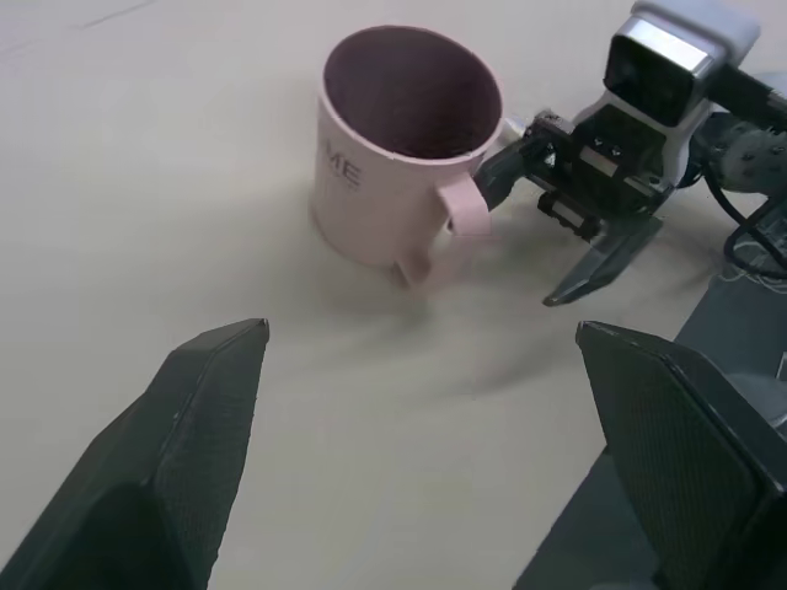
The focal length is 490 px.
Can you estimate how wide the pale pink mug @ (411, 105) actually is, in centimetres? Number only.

7

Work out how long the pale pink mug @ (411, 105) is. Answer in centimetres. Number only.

12

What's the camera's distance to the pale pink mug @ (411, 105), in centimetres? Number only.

25

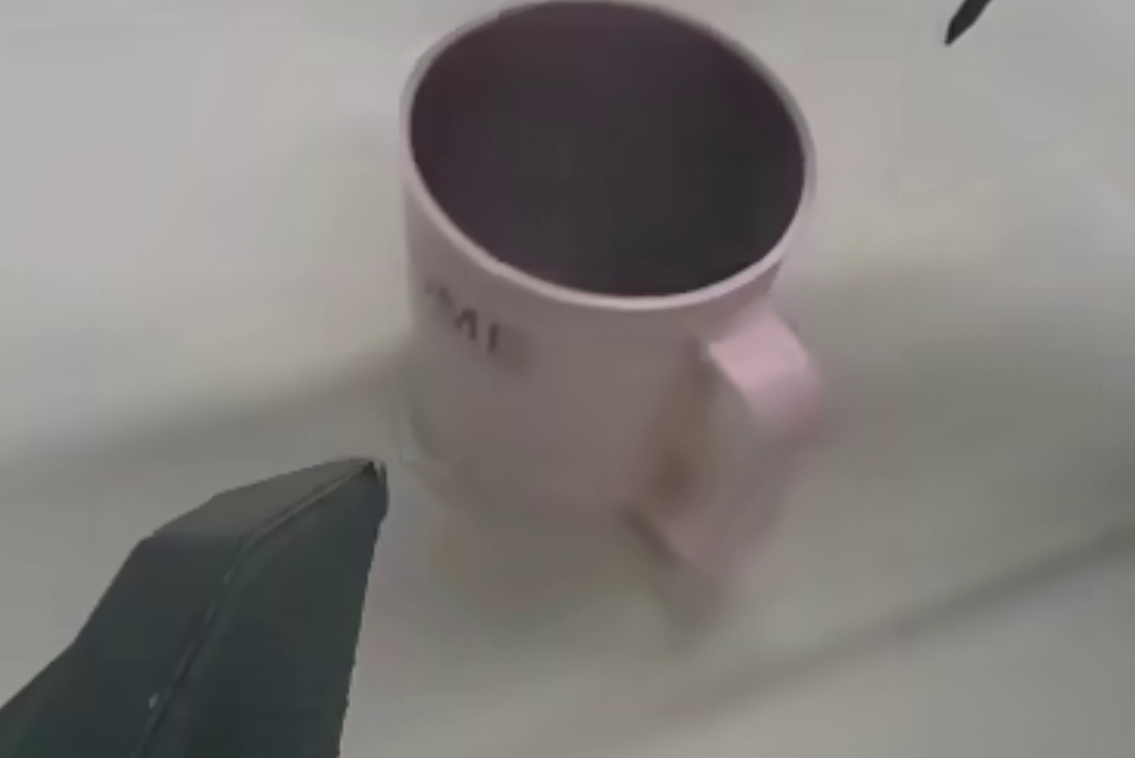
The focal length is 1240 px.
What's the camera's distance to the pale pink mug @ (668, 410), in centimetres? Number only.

25

